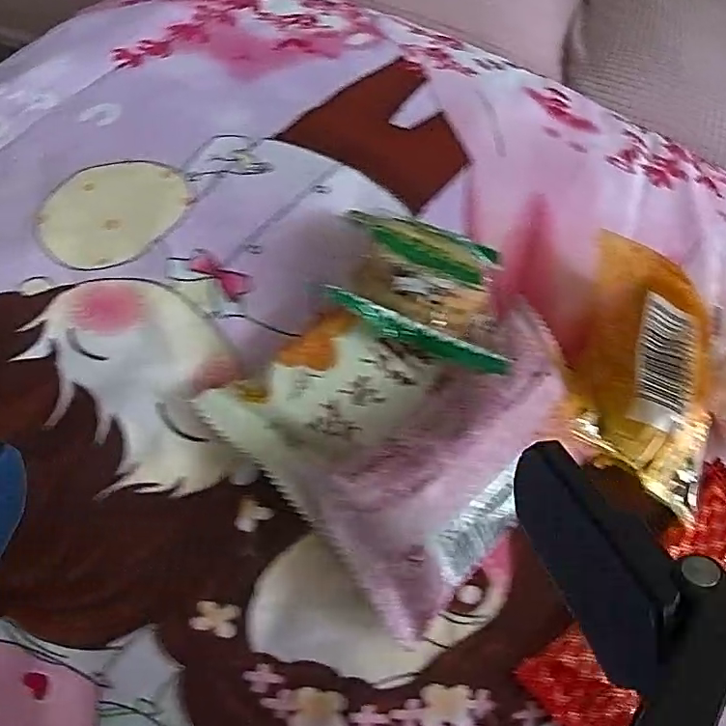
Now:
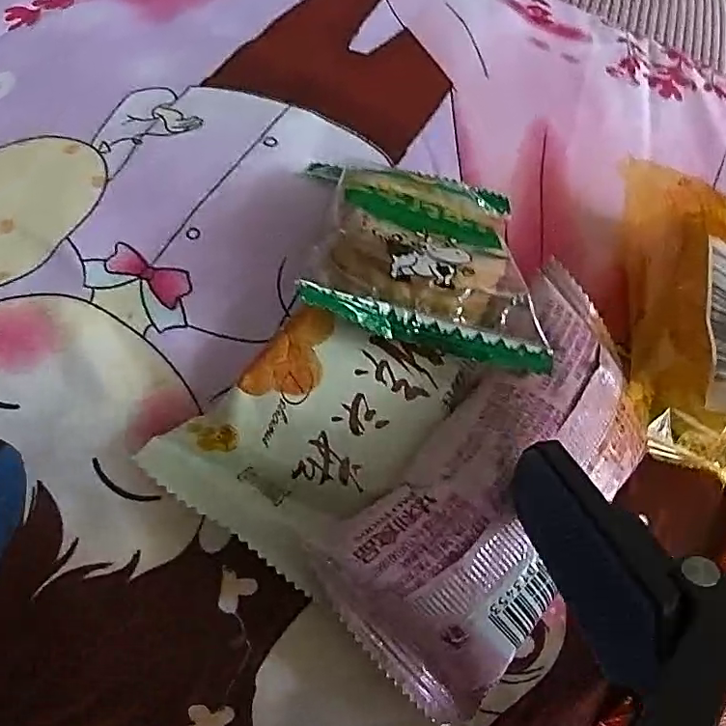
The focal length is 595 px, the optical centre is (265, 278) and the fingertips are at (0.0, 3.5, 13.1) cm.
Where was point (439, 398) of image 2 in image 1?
[424, 387]
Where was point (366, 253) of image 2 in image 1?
[380, 274]
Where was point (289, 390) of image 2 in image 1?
[312, 366]
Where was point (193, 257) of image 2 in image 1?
[254, 267]
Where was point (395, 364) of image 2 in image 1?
[394, 359]
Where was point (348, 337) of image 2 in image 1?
[361, 334]
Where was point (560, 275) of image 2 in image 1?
[526, 310]
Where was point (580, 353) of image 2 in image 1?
[531, 365]
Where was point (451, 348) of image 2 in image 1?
[434, 349]
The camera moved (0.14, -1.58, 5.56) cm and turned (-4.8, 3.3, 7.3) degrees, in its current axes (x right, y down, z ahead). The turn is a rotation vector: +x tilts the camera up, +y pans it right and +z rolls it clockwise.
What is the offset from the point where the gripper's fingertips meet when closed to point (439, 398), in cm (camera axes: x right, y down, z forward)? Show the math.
Same point in image 1: (424, 387)
Lens distortion: small
With the camera's turn undone = (424, 387) rotated by (4.8, -3.3, -7.3) degrees = (396, 317)
Disparity in y = 317 - 398 = -81 px
Pixels from centre = 317 - 278 = 39 px
Depth = (focal length * move down - pixels from centre * move ahead) / disparity = (595 * (-1.58) - 39 * 5.56) / (-81) = (-940.1 - 216.84) / (-81) = -1156.94 / (-81) = 14.3 cm
Right of the camera: about 4.4 cm
Down from the camera: about 3.0 cm
Offset = (right, down, depth) - fingertips = (4.4, 3.0, 14.3) - (0.0, 3.5, 13.1) = (4.4, -0.5, 1.2) cm
Would closing now pinch that exact spot? maybe
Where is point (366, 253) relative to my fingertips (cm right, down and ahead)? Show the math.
Same point in image 1: (380, 274)
Lens distortion: small
With the camera's turn undone = (380, 274) rotated by (4.8, -3.3, -7.3) degrees = (341, 212)
Disparity in y = 212 - 253 = -41 px
Pixels from centre = 212 - 278 = -66 px
Depth = (focal length * move down - pixels from centre * move ahead) / disparity = (595 * (-1.58) - (-66) * 5.56) / (-41) = (-940.1 - (-366.96)) / (-41) = -573.14 / (-41) = 14.0 cm
Right of the camera = (x - centre x) * depth / focal length = (366 - 265) * 14.0 / 595 = 2.4 cm
Down from the camera = (y - centre y) * depth / focal length = (253 - 278) * 14.0 / 595 = -0.6 cm
Offset = (right, down, depth) - fingertips = (2.4, -0.6, 14.0) - (0.0, 3.5, 13.1) = (2.4, -4.1, 0.9) cm
Would closing now pinch that exact spot? no
